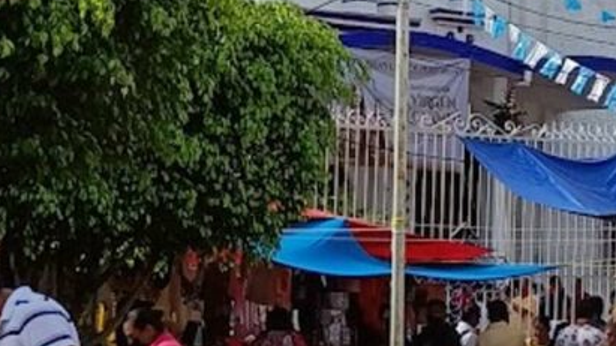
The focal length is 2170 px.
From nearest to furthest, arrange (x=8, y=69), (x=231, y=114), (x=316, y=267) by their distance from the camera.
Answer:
(x=8, y=69), (x=231, y=114), (x=316, y=267)

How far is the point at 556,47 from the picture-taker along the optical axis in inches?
1069

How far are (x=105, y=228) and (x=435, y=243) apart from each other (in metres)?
6.24

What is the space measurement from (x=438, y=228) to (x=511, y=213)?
1056 millimetres

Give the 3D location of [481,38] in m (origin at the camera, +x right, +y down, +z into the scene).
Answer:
(2.11, -1.64, 26.48)

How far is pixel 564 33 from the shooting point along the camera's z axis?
2720 centimetres

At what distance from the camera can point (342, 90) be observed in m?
15.8

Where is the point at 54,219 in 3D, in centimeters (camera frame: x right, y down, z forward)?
(-168, 31, 1436)

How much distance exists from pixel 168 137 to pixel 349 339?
365 inches

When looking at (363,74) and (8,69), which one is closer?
(8,69)

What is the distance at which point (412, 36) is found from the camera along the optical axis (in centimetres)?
2545

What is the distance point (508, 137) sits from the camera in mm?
22657

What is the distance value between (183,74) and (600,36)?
16605mm

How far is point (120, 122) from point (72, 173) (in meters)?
0.36

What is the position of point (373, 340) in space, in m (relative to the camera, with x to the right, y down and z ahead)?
(0.63, 1.61, 20.87)

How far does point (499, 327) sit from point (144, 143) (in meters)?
7.59

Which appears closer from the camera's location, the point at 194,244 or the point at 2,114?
the point at 2,114

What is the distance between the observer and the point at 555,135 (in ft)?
77.0

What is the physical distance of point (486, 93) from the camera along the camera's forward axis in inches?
1054

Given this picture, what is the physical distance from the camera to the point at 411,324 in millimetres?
20639

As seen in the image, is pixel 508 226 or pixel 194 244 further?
pixel 508 226

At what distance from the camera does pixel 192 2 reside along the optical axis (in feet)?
37.0

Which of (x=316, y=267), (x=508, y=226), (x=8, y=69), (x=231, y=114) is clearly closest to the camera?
(x=8, y=69)
